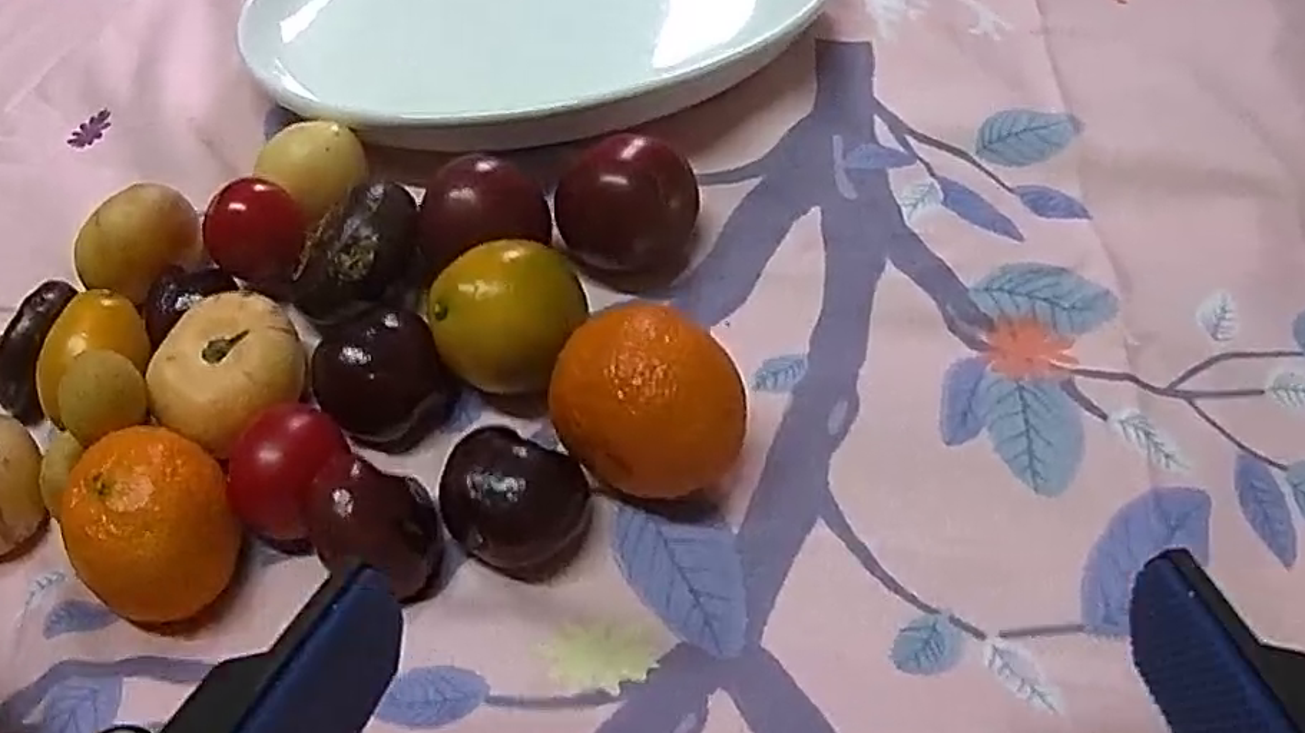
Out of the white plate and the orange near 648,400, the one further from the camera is the white plate.
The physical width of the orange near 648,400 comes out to 5 cm.
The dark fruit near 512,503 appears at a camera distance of 18 cm.
